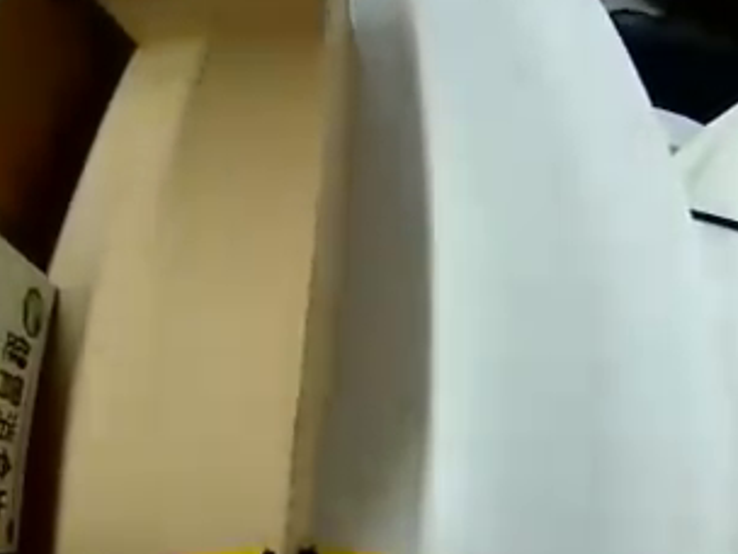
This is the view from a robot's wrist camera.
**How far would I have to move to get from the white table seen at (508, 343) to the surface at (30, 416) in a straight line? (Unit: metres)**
It comes to 0.187 metres.

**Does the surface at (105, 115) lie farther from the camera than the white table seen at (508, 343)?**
yes

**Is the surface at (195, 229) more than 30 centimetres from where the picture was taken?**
no

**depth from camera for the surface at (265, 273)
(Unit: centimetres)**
19.1 centimetres.

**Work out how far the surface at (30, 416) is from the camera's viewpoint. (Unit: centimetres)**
Looks like 16.2 centimetres.

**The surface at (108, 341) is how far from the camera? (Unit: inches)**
The depth is 7.1 inches.

